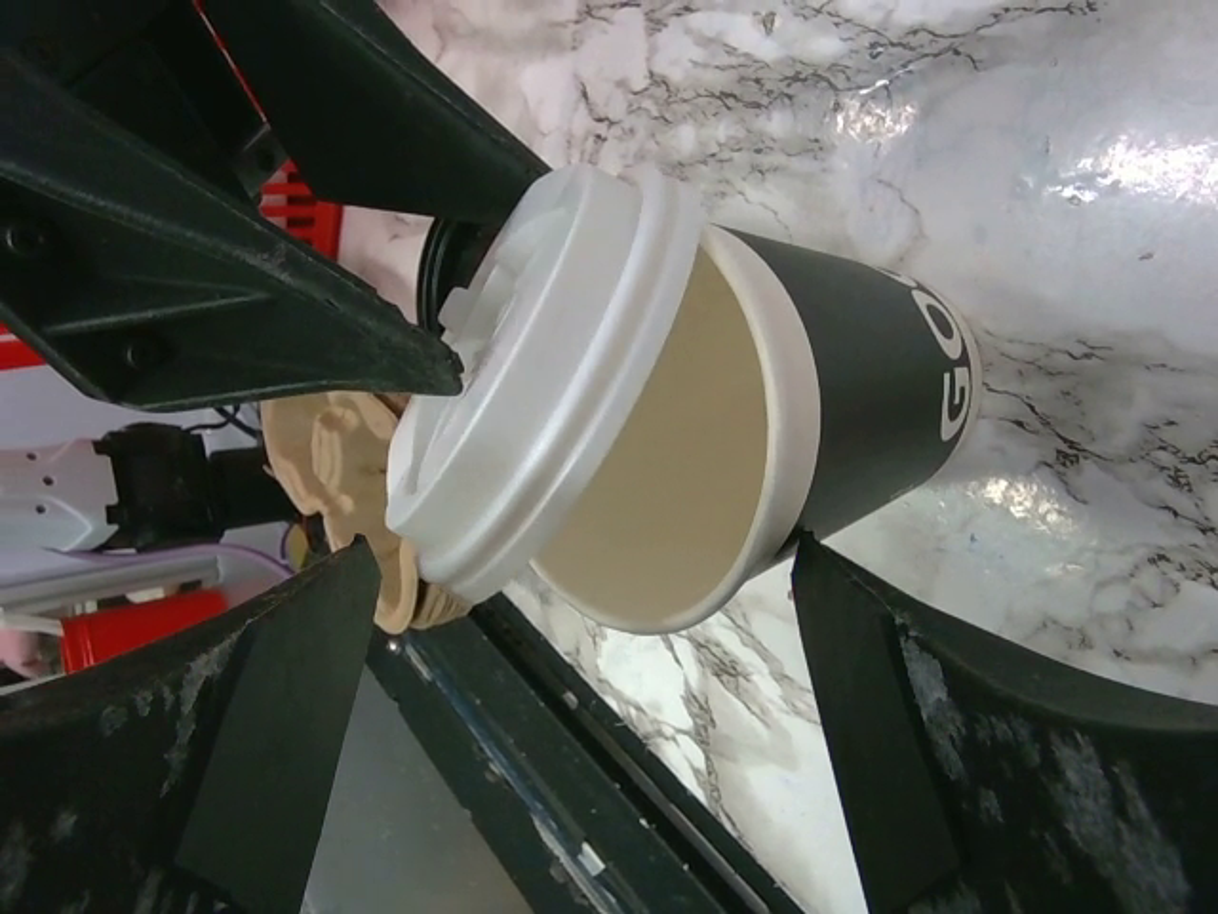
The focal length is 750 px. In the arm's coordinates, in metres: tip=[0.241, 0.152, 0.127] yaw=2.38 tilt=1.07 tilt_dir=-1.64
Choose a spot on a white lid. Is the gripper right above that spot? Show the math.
White lid: pixel (560, 324)
Spot straight below the gripper: (583, 559)
Gap right in the image ≈ 0.018 m, after correcting for the viewing angle (in raw pixels, the point is left of the landing spot)
Gap up in the image ≈ 0.045 m
Image right, in the arm's axes = (cos(yaw), sin(yaw)) = (cos(2.38), sin(2.38)) = (-0.724, 0.690)
Image up, in the arm's axes = (-sin(yaw), cos(yaw)) = (-0.690, -0.724)
Move = gap right × image right + gap up × image up = 0.018 × (-0.724, 0.690) + 0.045 × (-0.690, -0.724) = (-0.044, -0.020) m
Goal = tip + move = (0.241, 0.152) + (-0.044, -0.020) = (0.197, 0.132) m
Distance to move = √((-0.044)² + (-0.020)²) = 0.048 m
Lined up (within 0.02 m)? 0.048 ≥ 0.02, so no
